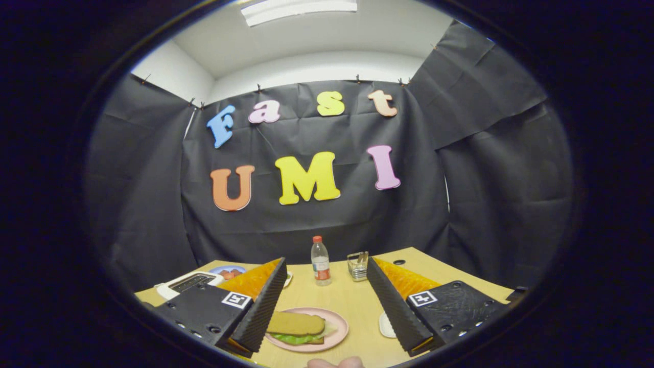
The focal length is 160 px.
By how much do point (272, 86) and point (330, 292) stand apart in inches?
60.79

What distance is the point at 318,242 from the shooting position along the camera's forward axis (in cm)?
53.6

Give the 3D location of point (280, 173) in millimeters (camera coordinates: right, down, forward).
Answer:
(-303, -88, 941)

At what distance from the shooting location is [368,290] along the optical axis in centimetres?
44.2

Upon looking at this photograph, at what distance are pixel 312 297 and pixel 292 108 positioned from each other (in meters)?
1.22

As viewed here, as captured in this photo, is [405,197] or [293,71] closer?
[405,197]

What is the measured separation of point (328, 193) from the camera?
0.94m

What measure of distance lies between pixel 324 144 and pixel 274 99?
1.915ft

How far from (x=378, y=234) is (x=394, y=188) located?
33.7 centimetres

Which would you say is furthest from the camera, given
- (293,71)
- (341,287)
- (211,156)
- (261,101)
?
(293,71)

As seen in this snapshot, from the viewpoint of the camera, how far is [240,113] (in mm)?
957

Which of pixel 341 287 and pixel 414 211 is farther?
pixel 414 211

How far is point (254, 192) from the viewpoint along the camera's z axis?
907 mm

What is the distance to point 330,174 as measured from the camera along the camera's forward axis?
959 millimetres

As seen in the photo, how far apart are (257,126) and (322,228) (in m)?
0.87

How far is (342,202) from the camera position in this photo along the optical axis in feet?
3.08

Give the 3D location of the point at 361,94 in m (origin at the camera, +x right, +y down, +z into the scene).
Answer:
(0.223, -0.798, 1.041)

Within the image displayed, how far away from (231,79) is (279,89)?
0.73 m

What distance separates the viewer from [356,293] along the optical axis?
0.43m

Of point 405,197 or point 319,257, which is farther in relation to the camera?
point 405,197

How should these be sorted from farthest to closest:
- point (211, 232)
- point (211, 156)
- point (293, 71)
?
point (293, 71) > point (211, 156) > point (211, 232)

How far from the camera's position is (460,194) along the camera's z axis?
2.587ft

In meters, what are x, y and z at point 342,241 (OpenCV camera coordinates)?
(0.059, 0.365, 0.907)
